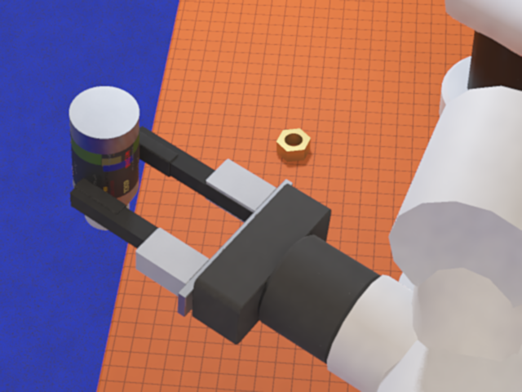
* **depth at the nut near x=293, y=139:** 122 cm.
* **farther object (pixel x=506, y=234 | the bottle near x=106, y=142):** The bottle near x=106, y=142.
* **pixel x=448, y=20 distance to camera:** 133 cm.
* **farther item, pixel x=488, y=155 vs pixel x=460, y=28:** Pixel x=460, y=28.
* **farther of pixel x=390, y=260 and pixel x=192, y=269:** Pixel x=390, y=260.
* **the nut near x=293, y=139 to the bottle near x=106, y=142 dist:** 39 cm.
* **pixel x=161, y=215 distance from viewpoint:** 117 cm.
